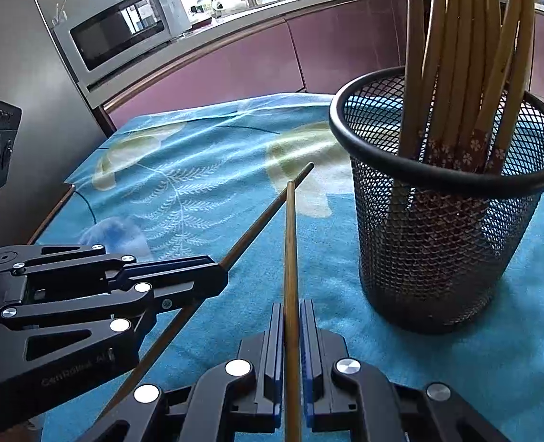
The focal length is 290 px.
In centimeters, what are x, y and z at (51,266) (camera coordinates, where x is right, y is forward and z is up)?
(-11.0, 11.4, -2.0)

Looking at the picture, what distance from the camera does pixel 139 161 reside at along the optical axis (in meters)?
0.345

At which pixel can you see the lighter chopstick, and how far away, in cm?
(291, 243), 15.0 cm

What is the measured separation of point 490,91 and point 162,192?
0.278 meters

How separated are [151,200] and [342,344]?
24.4 cm

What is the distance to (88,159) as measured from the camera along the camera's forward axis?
44.9cm

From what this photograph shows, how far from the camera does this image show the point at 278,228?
0.201 metres

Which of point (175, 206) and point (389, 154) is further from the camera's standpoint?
point (175, 206)

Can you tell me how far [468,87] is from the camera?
9.4 cm

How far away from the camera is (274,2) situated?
1282mm

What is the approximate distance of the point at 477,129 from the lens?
0.090 metres

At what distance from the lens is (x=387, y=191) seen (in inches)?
3.29

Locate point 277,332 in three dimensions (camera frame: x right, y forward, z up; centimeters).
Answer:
(0.2, 9.8, -3.9)

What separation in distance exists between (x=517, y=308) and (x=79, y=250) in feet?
0.801

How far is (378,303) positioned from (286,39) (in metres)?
1.097

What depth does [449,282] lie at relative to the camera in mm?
94

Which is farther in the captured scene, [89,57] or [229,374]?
[89,57]
